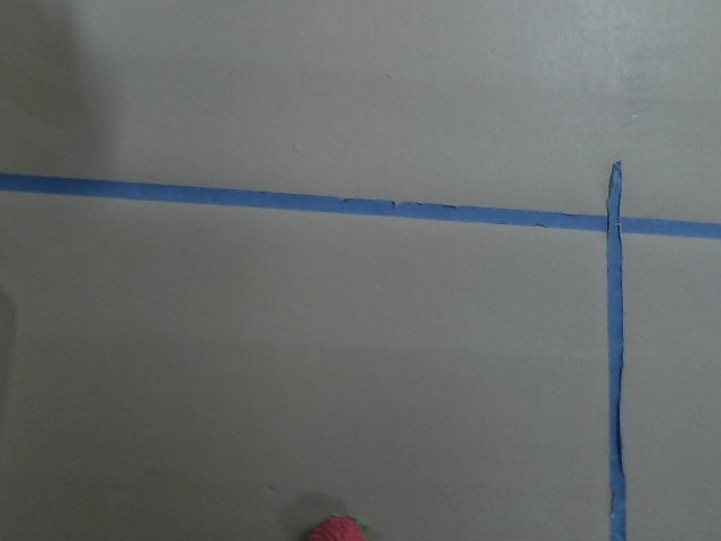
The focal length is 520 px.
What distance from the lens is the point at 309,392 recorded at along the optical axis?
28.6cm

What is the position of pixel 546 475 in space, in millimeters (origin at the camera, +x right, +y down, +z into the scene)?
(104, 112, 292)

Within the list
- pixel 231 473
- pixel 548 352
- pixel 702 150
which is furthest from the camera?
pixel 702 150

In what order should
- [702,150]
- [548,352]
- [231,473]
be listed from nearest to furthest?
[231,473] < [548,352] < [702,150]

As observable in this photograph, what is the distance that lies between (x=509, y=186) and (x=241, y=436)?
20.8 centimetres

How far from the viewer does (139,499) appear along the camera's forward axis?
27.1 cm

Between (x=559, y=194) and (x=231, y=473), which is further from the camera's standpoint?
(x=559, y=194)

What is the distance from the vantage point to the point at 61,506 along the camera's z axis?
0.267m

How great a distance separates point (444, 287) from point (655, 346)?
130 millimetres

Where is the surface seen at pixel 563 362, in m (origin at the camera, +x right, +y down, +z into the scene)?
(0.116, 0.051, 0.301)

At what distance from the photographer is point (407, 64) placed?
31.4cm

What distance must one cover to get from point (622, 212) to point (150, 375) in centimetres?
28.7

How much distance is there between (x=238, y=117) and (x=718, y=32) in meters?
0.312

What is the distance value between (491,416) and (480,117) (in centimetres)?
17.5

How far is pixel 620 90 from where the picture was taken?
0.325 m

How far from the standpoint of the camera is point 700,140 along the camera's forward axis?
1.070 ft

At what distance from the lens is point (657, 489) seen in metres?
0.296

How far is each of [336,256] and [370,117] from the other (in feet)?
0.279

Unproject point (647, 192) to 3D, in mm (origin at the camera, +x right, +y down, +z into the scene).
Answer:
(174, -49, 318)

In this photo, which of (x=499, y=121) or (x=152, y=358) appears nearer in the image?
(x=152, y=358)

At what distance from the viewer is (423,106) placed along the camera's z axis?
312mm

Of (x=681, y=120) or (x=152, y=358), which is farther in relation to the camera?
(x=681, y=120)

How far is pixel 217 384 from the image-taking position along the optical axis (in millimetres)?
282
